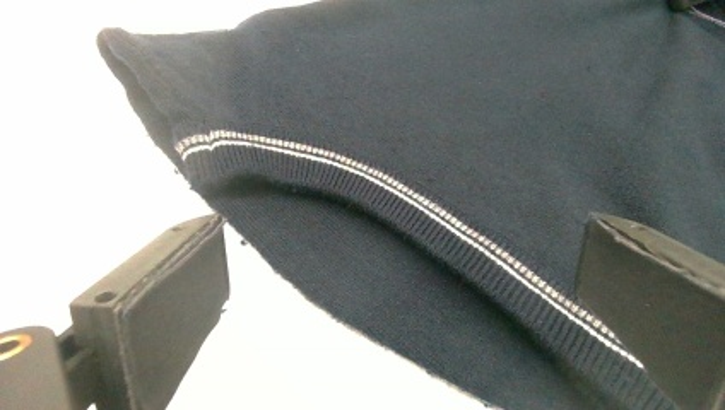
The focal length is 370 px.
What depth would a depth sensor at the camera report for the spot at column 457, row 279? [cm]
Somewhere near 13.9 centimetres.

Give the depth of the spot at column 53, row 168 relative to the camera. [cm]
Close to 14.9 centimetres.

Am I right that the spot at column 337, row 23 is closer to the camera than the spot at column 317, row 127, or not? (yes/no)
No

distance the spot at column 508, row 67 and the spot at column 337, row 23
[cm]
About 11.3 centimetres.

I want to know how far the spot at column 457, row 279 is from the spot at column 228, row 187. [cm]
Approximately 9.6 centimetres.

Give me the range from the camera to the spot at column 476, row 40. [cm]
24.9 centimetres, roughly.

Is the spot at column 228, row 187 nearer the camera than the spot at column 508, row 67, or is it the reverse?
The spot at column 228, row 187 is closer to the camera.

